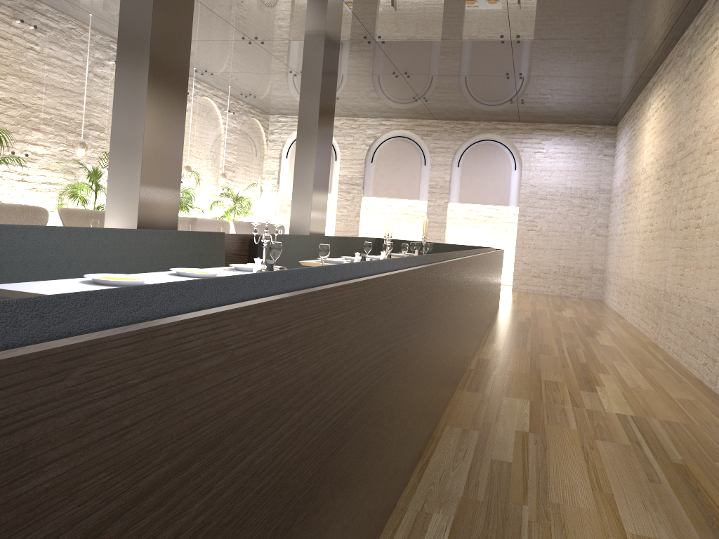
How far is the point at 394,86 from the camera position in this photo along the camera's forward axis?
11724 millimetres

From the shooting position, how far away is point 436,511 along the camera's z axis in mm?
2537

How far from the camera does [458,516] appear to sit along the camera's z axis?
2.51m

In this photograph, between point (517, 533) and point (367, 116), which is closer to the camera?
point (517, 533)

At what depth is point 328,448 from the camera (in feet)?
5.12

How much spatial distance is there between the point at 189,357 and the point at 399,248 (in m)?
10.0

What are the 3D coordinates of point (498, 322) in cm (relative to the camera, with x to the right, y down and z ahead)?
(191, 109, 855)

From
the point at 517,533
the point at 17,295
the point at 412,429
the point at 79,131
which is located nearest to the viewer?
the point at 517,533

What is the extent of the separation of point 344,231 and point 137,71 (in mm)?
10503

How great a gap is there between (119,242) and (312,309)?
3.16 metres

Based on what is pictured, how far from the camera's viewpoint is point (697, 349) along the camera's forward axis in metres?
5.88

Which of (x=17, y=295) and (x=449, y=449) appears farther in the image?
(x=449, y=449)

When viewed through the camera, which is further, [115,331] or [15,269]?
[15,269]

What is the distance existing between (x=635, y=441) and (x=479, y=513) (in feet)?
5.28

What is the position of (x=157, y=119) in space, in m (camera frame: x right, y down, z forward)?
(-1.69, -1.03, 5.20)

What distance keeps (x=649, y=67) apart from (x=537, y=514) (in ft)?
27.4

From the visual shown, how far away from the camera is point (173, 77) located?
211 inches

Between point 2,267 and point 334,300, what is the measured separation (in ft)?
8.15

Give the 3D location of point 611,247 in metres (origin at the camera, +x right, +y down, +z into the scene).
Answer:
(5.24, 0.08, 12.95)

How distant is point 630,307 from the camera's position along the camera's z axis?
9852 mm

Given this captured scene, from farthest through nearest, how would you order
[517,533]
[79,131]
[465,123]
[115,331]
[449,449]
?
[465,123]
[79,131]
[449,449]
[517,533]
[115,331]

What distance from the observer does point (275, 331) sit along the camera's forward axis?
3.83 feet

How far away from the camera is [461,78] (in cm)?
1076
